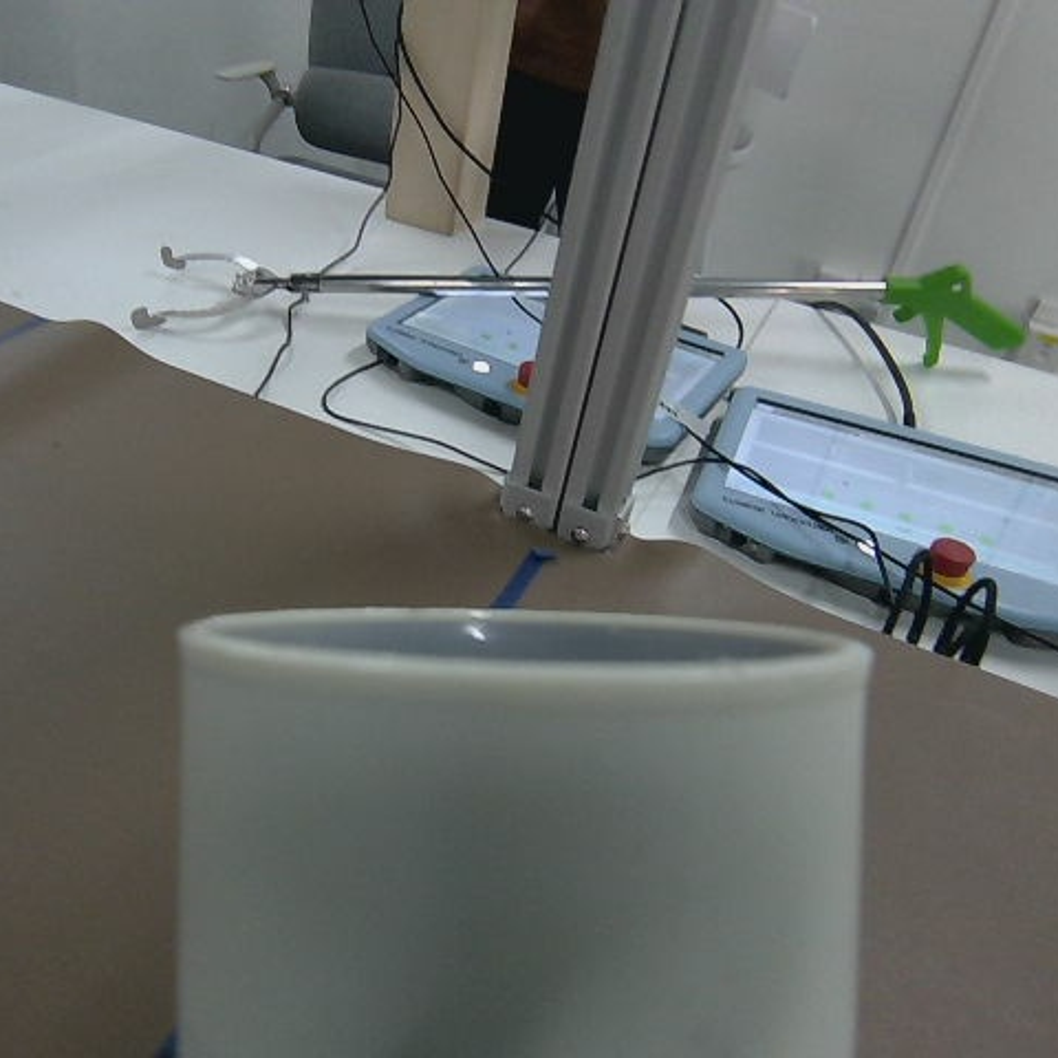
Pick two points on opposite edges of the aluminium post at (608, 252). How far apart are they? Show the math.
Physical size ~ 6.3 cm
Opposite edges: (560, 239), (693, 277)
Size in pixels = sqrt((693 - 560)**2 + (277 - 239)**2) = 138 px
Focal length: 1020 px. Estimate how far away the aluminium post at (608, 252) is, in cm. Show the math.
Distance from the camera = focal length * physical size / size in pixels = 1020 * 6.3 / 138 = 46.6 cm
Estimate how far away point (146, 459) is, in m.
0.589
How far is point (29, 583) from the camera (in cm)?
49.5
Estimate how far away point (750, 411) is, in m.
0.859
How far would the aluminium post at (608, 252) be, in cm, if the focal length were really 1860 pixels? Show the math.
Distance from the camera = focal length * physical size / size in pixels = 1860 * 6.3 / 138 = 84.9 cm
